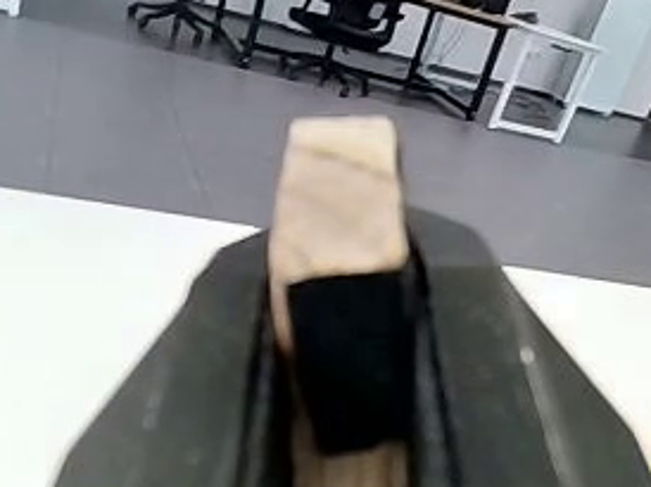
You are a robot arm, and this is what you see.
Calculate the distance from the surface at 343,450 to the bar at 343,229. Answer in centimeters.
2.4cm.

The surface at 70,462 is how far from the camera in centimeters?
6.1cm.

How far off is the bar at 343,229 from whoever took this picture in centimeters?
7.3cm.

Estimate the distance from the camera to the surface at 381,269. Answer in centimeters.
6.8cm.

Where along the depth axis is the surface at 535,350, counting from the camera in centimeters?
6.6cm.

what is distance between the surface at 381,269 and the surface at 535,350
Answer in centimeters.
1.6cm.

